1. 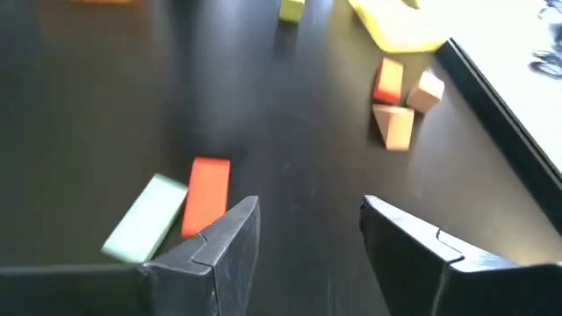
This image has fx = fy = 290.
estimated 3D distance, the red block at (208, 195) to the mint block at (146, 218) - 1.8 in.
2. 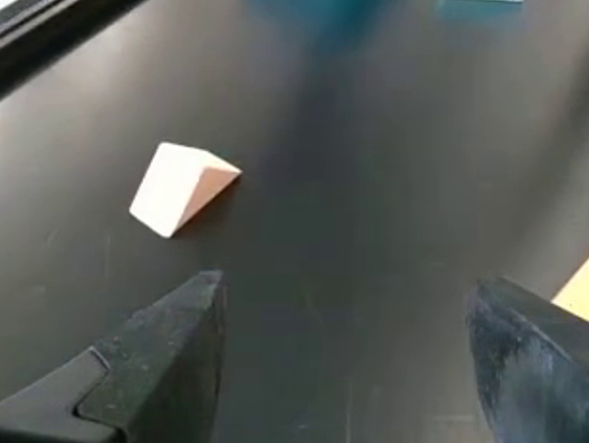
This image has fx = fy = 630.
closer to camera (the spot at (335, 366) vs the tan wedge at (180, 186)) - The spot at (335, 366).
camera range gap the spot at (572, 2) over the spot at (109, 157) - 4.5 in.
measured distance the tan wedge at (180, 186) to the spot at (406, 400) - 5.9 in.
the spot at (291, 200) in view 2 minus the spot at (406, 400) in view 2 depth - 2.8 in.
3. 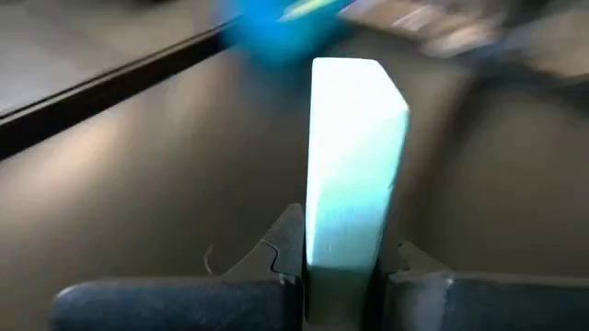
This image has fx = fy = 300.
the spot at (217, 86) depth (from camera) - 16.1 in.
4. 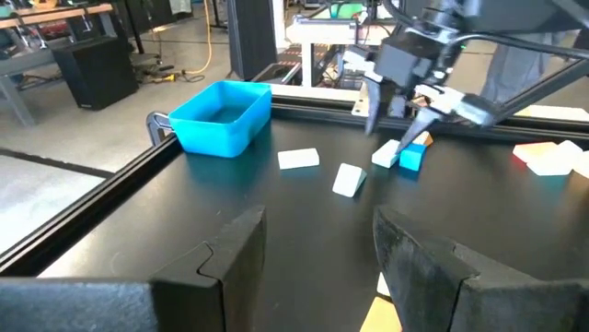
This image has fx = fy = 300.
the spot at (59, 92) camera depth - 135.6 in.
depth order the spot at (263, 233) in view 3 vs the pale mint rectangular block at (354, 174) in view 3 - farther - The spot at (263, 233) in view 3.
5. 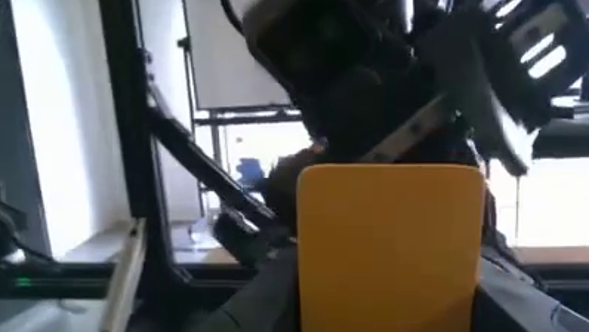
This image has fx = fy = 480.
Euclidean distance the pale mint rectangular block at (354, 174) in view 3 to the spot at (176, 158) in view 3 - 10.5 in.
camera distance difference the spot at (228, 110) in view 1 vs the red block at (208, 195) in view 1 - 2.7 in.
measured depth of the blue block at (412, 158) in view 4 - 17.3 in.
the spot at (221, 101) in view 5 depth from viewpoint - 128.3 in.
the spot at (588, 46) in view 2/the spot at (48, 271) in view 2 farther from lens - The spot at (588, 46) in view 2.
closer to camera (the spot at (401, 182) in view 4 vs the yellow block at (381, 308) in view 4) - The yellow block at (381, 308) in view 4.
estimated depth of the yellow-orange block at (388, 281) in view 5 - 3.2 in.
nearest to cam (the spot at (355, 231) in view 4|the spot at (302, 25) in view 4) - The spot at (355, 231) in view 4.
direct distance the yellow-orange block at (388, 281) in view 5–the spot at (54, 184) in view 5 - 115.1 in.
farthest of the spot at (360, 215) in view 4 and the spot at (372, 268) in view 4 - The spot at (360, 215) in view 4.
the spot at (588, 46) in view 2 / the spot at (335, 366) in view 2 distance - 12.1 in.
